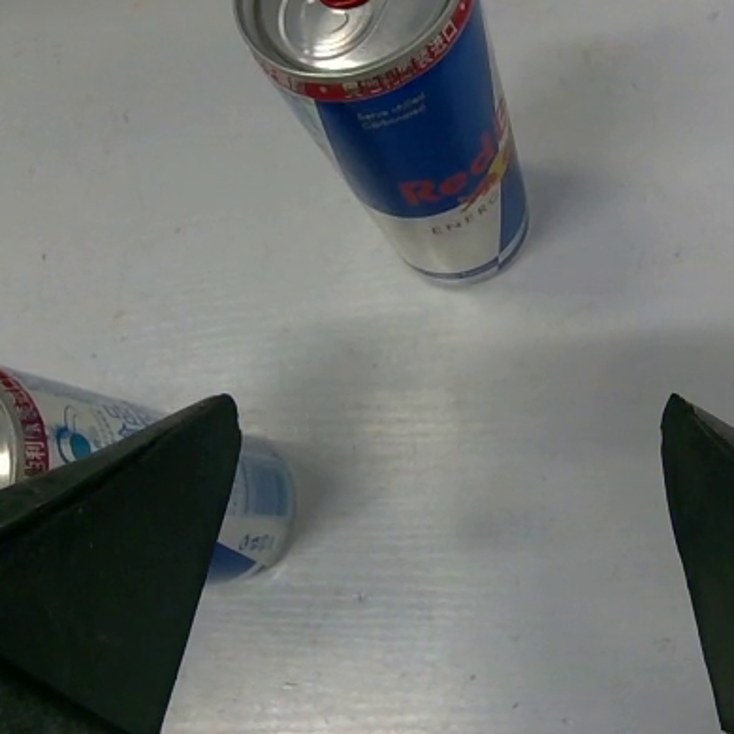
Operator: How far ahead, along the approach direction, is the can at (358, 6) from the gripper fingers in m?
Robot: 0.069
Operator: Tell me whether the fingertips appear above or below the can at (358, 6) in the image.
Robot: below
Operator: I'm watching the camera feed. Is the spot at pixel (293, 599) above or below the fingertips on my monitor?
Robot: below
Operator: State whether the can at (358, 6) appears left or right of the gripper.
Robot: left
